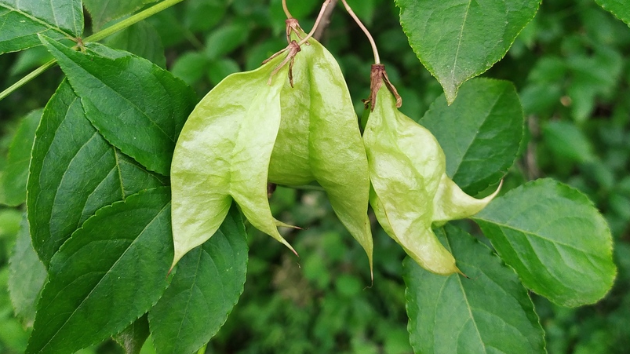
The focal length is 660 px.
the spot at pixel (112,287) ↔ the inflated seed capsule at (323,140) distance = 5.6 centimetres.
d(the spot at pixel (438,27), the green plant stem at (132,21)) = 7.9 centimetres.
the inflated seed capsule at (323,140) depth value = 14.5 centimetres.
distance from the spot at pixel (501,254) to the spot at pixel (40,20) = 13.7 centimetres.
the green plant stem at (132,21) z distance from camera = 17.1 centimetres.
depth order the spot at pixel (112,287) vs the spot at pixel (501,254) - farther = The spot at pixel (501,254).
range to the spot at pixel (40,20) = 16.1 centimetres.
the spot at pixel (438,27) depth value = 14.7 centimetres.
